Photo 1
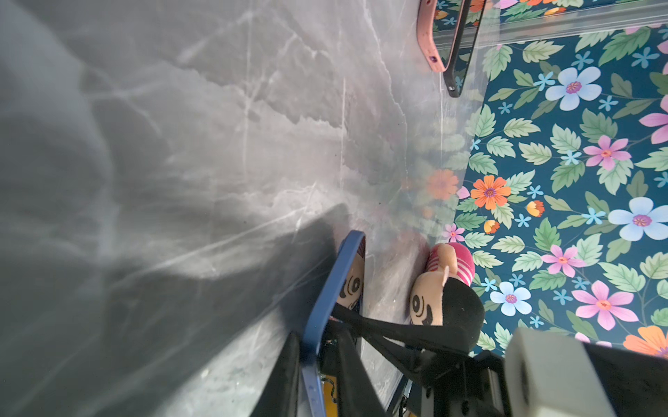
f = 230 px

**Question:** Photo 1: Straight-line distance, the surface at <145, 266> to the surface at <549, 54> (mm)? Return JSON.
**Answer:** {"value_mm": 855}

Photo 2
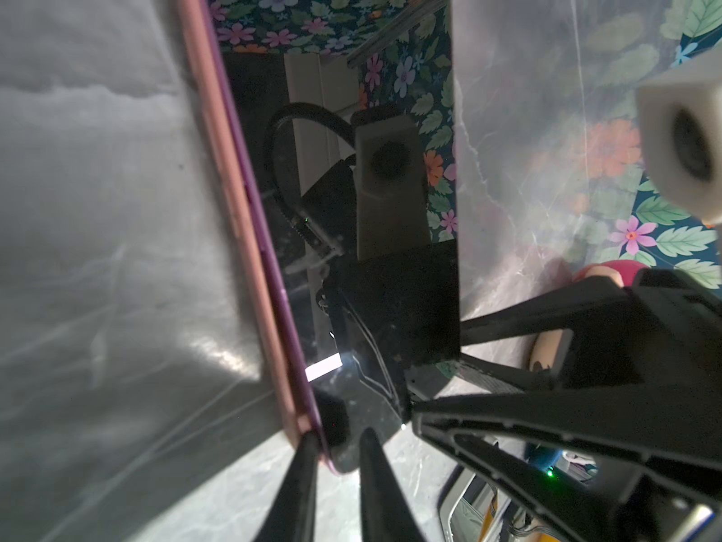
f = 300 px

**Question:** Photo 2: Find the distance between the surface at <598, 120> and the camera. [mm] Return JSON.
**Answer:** {"value_mm": 264}

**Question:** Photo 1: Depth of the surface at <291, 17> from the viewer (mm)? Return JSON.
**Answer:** {"value_mm": 81}

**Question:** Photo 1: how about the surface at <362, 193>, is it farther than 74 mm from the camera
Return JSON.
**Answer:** {"value": true}

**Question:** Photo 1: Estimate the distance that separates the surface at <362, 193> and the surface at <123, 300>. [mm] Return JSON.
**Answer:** {"value_mm": 128}

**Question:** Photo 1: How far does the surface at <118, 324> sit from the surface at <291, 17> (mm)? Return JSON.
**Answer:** {"value_mm": 103}

